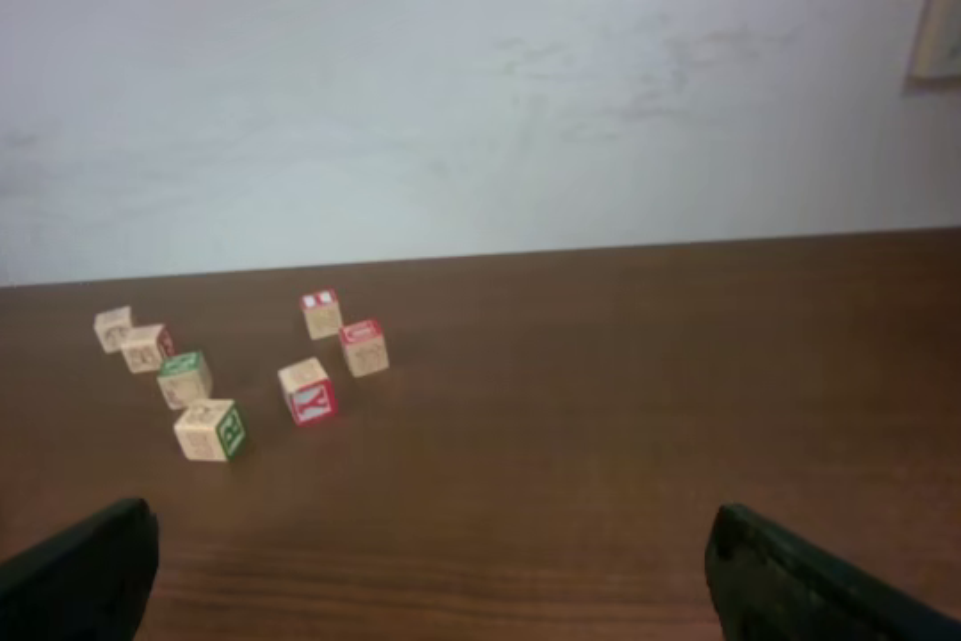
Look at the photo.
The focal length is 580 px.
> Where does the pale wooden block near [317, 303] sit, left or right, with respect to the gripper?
left
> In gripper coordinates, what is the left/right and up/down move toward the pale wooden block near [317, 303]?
10.0 centimeters to the left, 12.7 centimeters down
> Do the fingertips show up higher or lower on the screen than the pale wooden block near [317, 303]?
lower
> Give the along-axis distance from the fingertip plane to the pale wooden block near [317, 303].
about 39.4 centimeters
